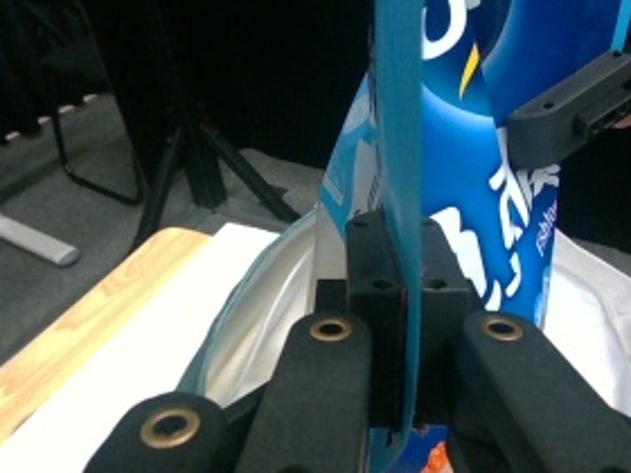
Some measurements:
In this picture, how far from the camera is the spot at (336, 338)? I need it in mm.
71 millimetres

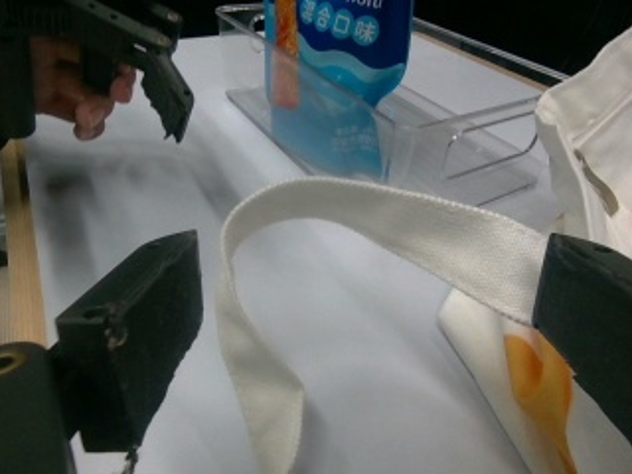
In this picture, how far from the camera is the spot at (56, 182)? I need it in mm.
301 millimetres

